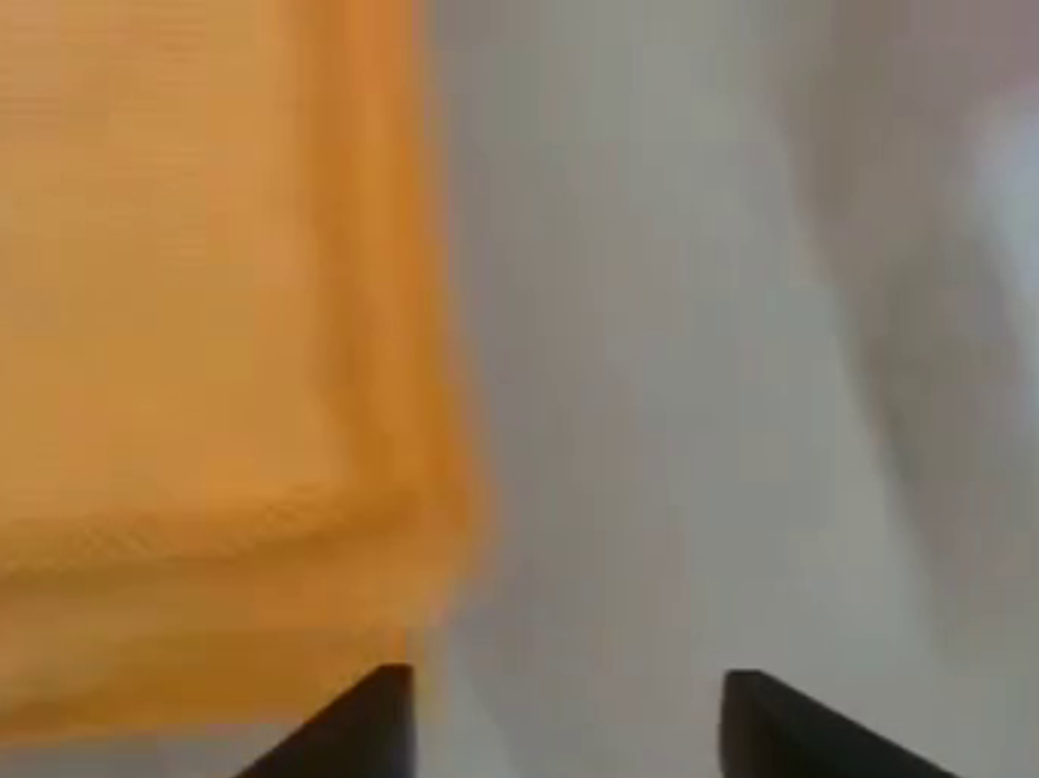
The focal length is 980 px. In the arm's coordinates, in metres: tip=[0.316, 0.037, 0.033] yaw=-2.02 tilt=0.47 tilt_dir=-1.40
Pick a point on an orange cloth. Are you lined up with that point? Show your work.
Orange cloth: pixel (1, 470)
Going straight down, the gripper lands at: (446, 629)
Offset right in the image ~ -0.061 m
Offset up in the image ~ 0.026 m
Image right, in the arm's axes = (cos(yaw), sin(yaw)) = (cos(-2.02), sin(-2.02)) = (-0.434, -0.901)
Image up, in the arm's axes = (-sin(yaw), cos(yaw)) = (0.901, -0.434)
Move = offset right * image right + offset up * image up = -0.061 * (-0.434, -0.901) + 0.026 * (0.901, -0.434) = (0.050, 0.044) m
Goal = tip + move = (0.316, 0.037) + (0.050, 0.044) = (0.366, 0.081) m
Length of the move = sqrt(0.050**2 + 0.044**2) = 0.067 m
Lined up (within 0.02 m)? 0.067 >= 0.02, so no
